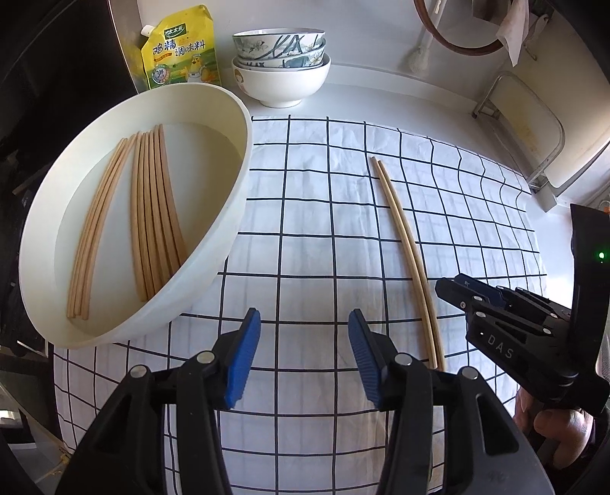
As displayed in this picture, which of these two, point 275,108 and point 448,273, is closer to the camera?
point 448,273

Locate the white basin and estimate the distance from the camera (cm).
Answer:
[236, 198], 13.2 cm

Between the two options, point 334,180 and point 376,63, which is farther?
point 376,63

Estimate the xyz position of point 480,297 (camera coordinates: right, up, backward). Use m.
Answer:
(0.127, -0.031, -0.132)

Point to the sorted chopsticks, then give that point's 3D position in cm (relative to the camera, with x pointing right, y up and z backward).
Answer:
(153,213), at (-14.1, 3.9, -18.2)

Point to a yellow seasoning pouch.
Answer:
(179,51)

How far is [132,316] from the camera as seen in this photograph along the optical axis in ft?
0.320

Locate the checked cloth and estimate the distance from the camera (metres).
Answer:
(324, 229), 0.215 metres

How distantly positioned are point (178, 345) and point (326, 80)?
445 millimetres

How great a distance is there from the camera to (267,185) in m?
0.230

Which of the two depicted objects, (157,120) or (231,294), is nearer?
(231,294)

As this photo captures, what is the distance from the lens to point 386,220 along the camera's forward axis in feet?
0.741

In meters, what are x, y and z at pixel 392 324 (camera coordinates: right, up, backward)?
(0.076, -0.060, -0.187)

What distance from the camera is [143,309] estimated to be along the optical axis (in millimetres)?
100

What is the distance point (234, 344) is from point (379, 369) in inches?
2.24

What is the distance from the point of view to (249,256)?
0.200 m

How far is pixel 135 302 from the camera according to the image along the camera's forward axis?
0.152m

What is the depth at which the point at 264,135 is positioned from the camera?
0.250m

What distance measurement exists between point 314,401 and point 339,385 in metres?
0.024

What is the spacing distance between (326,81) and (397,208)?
0.285 metres

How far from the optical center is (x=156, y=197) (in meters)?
0.186
